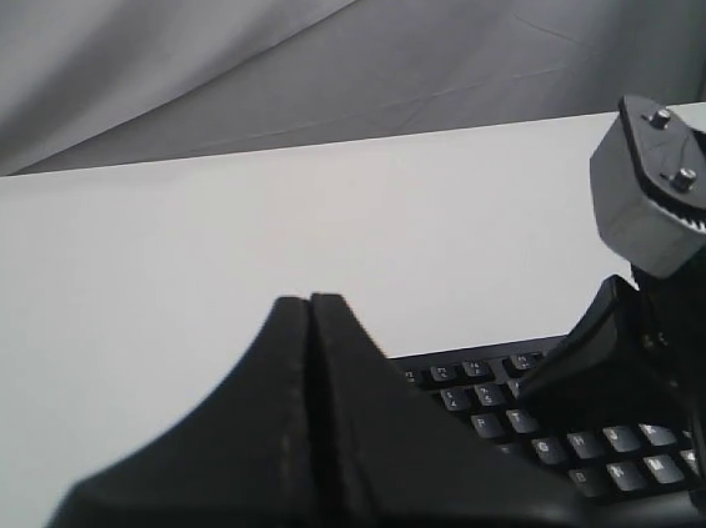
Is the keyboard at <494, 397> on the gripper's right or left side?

Right.

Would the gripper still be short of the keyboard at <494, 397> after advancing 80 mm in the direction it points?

Yes.

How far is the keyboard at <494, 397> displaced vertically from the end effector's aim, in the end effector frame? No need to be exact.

138 mm down.

